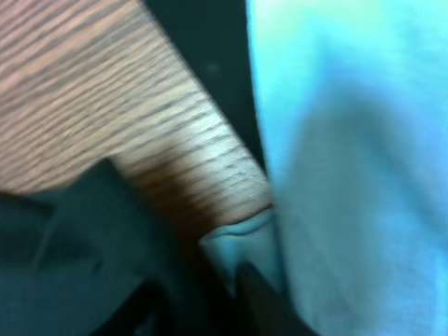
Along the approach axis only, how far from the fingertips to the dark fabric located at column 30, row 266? That'd be 1.8 centimetres.
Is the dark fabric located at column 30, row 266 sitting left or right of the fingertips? It's left for the dark fabric located at column 30, row 266.
